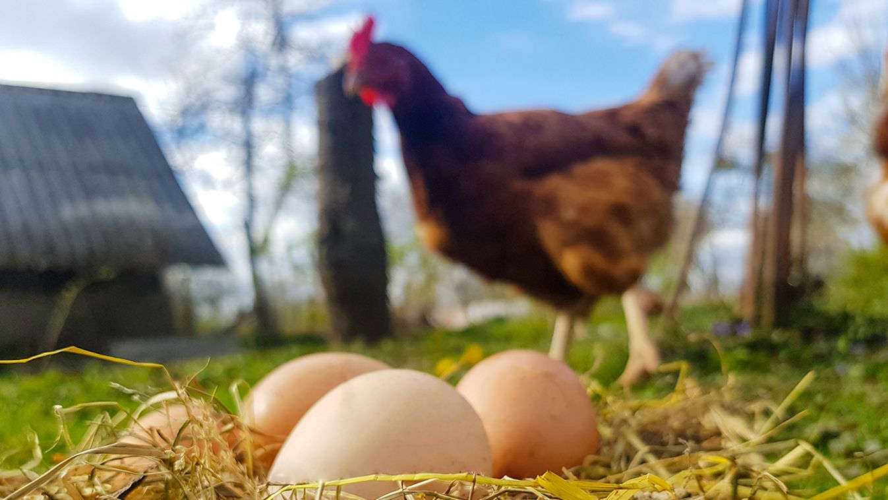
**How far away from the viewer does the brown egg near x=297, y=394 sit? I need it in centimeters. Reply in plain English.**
The camera sees the brown egg near x=297, y=394 at a depth of 26.9 centimetres.

